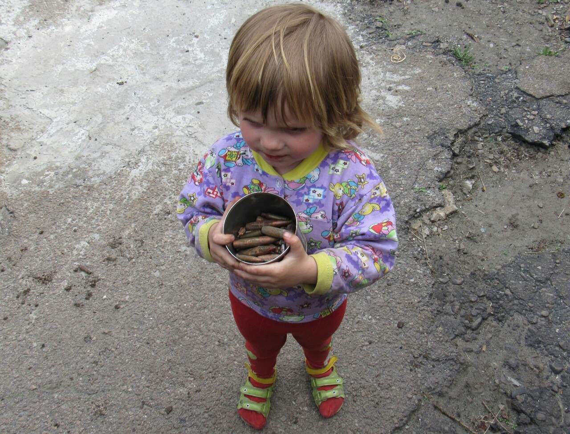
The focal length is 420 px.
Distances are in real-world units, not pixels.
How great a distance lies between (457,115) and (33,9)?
4.10m

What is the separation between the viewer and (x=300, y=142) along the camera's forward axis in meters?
1.28

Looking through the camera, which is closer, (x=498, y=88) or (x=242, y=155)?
(x=242, y=155)

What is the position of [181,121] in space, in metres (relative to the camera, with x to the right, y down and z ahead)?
(-0.82, -0.76, 3.37)

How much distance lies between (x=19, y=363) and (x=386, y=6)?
168 inches

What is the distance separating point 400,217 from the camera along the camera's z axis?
2762 millimetres

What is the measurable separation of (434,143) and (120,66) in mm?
2755

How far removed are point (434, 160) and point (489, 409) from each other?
163 centimetres

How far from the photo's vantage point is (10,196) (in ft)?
9.48

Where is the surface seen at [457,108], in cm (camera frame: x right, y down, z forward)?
(134, -85, 332)

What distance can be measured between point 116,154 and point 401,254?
7.05 feet

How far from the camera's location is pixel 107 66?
377 cm

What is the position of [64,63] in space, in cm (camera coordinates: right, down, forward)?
(-195, -135, 376)

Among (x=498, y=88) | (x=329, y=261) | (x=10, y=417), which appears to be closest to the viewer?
(x=329, y=261)

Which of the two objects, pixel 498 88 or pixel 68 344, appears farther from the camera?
pixel 498 88

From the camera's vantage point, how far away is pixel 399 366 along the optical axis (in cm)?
223

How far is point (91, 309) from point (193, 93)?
1.98 metres

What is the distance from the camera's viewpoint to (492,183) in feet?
9.64

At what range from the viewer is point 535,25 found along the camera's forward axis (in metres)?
3.95

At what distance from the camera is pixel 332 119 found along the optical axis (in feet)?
4.36

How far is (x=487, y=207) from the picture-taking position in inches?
111

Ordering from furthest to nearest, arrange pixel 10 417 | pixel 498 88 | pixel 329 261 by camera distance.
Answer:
pixel 498 88 > pixel 10 417 > pixel 329 261

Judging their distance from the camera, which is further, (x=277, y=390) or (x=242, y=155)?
(x=277, y=390)
